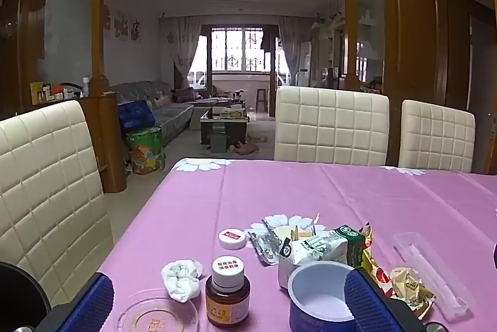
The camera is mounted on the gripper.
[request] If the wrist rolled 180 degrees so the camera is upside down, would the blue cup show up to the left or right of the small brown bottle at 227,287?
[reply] Left.
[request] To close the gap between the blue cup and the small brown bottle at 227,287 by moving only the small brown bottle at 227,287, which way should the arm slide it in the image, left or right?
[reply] Right.
